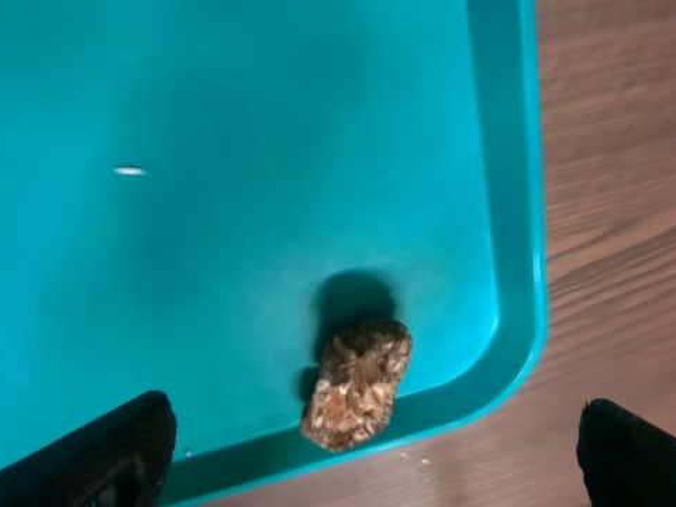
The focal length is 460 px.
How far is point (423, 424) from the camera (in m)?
0.204
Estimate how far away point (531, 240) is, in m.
0.166
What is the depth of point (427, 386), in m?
0.211
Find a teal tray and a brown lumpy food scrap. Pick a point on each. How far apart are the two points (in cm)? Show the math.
Teal tray: pixel (323, 121), depth ~ 15.0 cm
Brown lumpy food scrap: pixel (366, 358), depth ~ 16.4 cm
Offset in the image plane ~ 8.2 cm
Depth offset = 16.4 - 15.0 = 1.4 cm
Straight-line distance = sqrt(offset in the image plane**2 + depth offset**2) = sqrt(8.2**2 + 1.4**2) = 8.3 cm
